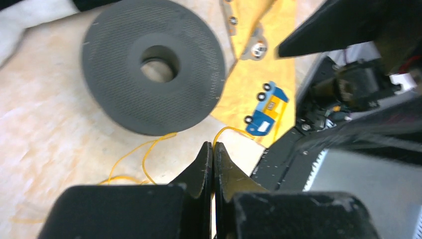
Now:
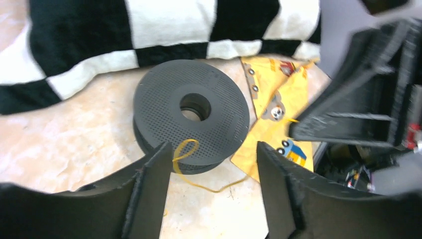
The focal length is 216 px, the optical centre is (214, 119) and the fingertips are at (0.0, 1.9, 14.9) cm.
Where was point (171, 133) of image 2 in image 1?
[136, 102]
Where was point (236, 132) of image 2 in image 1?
[212, 88]
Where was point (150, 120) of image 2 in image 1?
[108, 91]
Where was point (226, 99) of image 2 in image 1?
[197, 48]
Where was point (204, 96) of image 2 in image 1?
[169, 48]
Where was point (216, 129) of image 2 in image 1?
[187, 89]
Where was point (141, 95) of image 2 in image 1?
[90, 59]
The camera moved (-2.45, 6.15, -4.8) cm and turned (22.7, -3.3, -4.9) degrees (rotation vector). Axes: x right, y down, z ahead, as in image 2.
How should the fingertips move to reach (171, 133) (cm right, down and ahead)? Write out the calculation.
Same point in image 1: (136, 102)
Lens distortion: small
Without the rotation = (136, 102) rotated by (-22.7, 3.3, 4.9) degrees = (145, 183)
Shift in y = 183 - 133 = 50 px
Pixels from centre = 183 - 119 = 64 px
Depth = (focal length * move down - pixels from centre * move ahead) / shift = (216 * 6.15 - 64 * (-4.8)) / 50 = (1328.4 - (-307.2)) / 50 = 1635.6 / 50 = 32.7 cm
Right of the camera = (x - centre x) * depth / focal length = (171 - 214) * 32.7 / 216 = -6.5 cm
Down from the camera = (y - centre y) * depth / focal length = (133 - 119) * 32.7 / 216 = 2.1 cm
From the fingertips = (right, down, depth) - fingertips = (-6.5, 2.1, 32.7) - (0.0, 1.9, 14.9) = (-6.5, 0.2, 17.8) cm
Between the fingers? no
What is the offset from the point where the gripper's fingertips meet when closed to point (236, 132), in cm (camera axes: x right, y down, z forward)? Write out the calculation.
Same point in image 1: (212, 88)
Lens distortion: small
Without the rotation = (212, 88) rotated by (-22.7, 3.3, 4.9) degrees = (224, 175)
Shift in y = 175 - 132 = 43 px
Pixels from centre = 175 - 119 = 56 px
Depth = (focal length * move down - pixels from centre * move ahead) / shift = (216 * 6.15 - 56 * (-4.8)) / 43 = (1328.4 - (-268.8)) / 43 = 1597.2 / 43 = 37.1 cm
Right of the camera = (x - centre x) * depth / focal length = (236 - 214) * 37.1 / 216 = 3.8 cm
Down from the camera = (y - centre y) * depth / focal length = (132 - 119) * 37.1 / 216 = 2.2 cm
From the fingertips = (right, down, depth) - fingertips = (3.8, 2.2, 37.1) - (0.0, 1.9, 14.9) = (3.8, 0.3, 22.2) cm
Between the fingers? no
